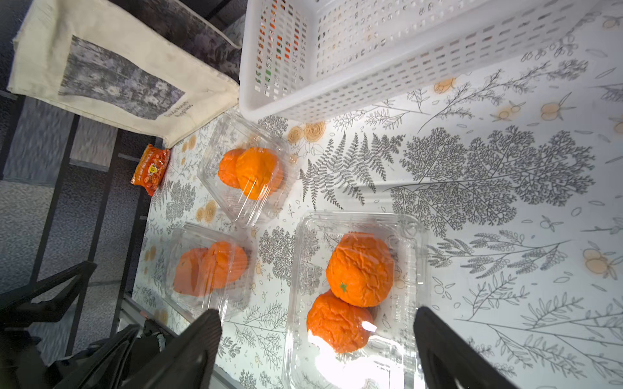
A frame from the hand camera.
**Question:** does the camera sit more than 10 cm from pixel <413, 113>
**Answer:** yes

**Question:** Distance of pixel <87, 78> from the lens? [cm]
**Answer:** about 40.7 cm

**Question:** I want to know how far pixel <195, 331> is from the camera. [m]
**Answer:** about 0.078 m

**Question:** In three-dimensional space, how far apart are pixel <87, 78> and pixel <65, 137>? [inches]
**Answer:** about 12.1 in

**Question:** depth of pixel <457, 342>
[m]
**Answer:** about 0.073 m

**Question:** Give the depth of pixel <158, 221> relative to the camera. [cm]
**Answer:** about 62.0 cm

